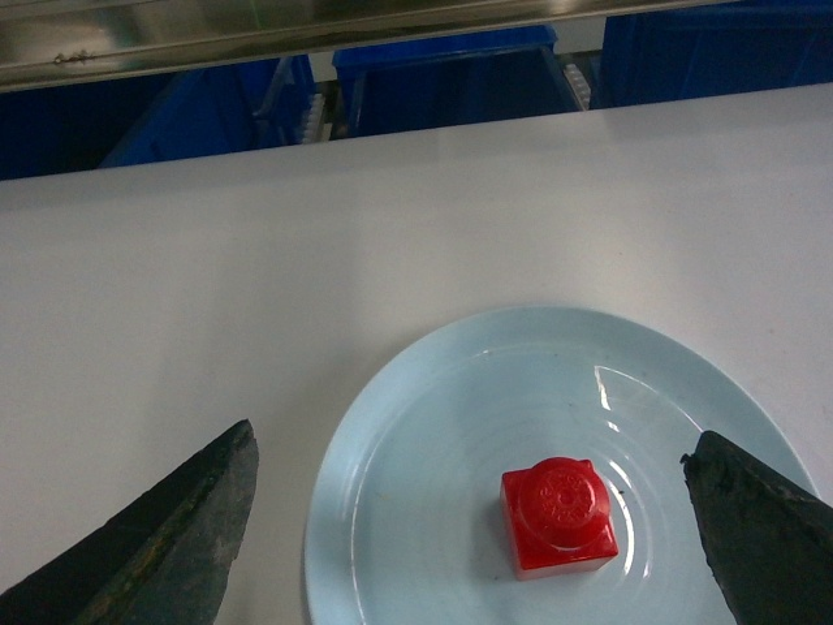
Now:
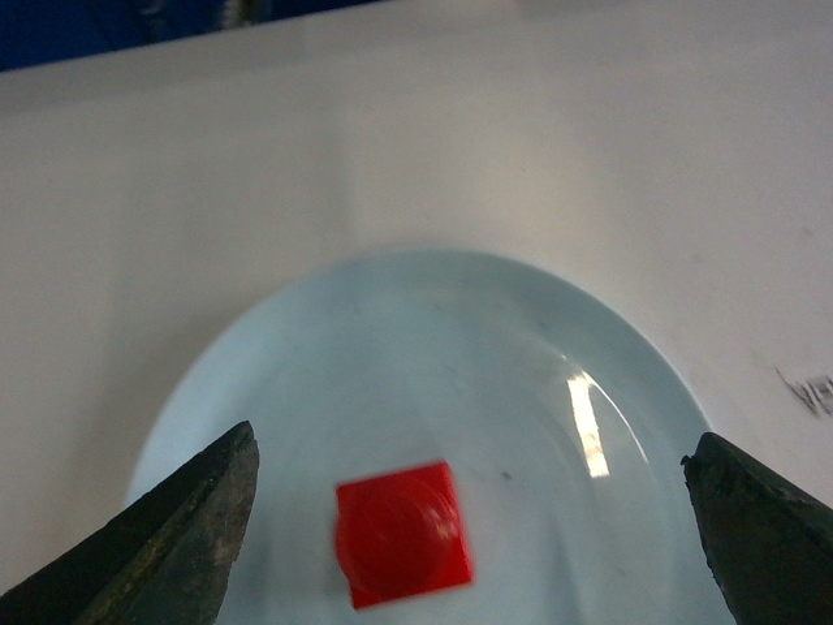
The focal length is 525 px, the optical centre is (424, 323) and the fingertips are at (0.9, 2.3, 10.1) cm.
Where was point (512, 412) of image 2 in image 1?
[621, 441]
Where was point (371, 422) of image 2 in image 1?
[505, 442]
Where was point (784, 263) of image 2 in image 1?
out of view
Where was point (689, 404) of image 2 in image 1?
[779, 441]
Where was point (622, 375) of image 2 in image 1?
[715, 417]
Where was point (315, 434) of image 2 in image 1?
[457, 450]
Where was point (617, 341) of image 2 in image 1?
[711, 388]
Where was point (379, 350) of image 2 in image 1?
[509, 386]
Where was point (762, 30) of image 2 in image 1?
[813, 157]
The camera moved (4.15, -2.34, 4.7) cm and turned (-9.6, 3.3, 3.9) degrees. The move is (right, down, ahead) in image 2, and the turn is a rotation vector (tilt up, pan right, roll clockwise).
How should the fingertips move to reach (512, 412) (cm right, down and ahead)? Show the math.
Same point in image 1: (621, 441)
Lens distortion: small
With the camera's turn undone = (621, 441) rotated by (9.6, -3.3, -3.9) degrees = (588, 338)
Disparity in x = 588 - 512 = 76 px
Pixels from centre = 588 - 424 = 164 px
Depth = (focal length * move right - pixels from centre * move ahead) / disparity = (525 * 4.15 - 164 * 4.7) / 76 = (2178.75 - 770.8) / 76 = 1407.95 / 76 = 18.5 cm
Right of the camera = (x - centre x) * depth / focal length = (512 - 424) * 18.5 / 525 = 3.1 cm
Down from the camera = (y - centre y) * depth / focal length = (412 - 323) * 18.5 / 525 = 3.1 cm
From the fingertips = (right, down, depth) - fingertips = (3.1, 3.1, 18.5) - (0.9, 2.3, 10.1) = (2.2, 0.8, 8.4) cm
Between the fingers? no
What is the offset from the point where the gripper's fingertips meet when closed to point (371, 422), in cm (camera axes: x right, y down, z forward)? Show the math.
Same point in image 1: (505, 442)
Lens distortion: small
With the camera's turn undone = (505, 442) rotated by (9.6, -3.3, -3.9) degrees = (477, 347)
Disparity in x = 477 - 371 = 106 px
Pixels from centre = 477 - 424 = 53 px
Depth = (focal length * move right - pixels from centre * move ahead) / disparity = (525 * 4.15 - 53 * 4.7) / 106 = (2178.75 - 249.1) / 106 = 1929.65 / 106 = 18.2 cm
Right of the camera = (x - centre x) * depth / focal length = (371 - 424) * 18.2 / 525 = -1.8 cm
Down from the camera = (y - centre y) * depth / focal length = (422 - 323) * 18.2 / 525 = 3.4 cm
From the fingertips = (right, down, depth) - fingertips = (-1.8, 3.4, 18.2) - (0.9, 2.3, 10.1) = (-2.7, 1.1, 8.1) cm
Between the fingers? no
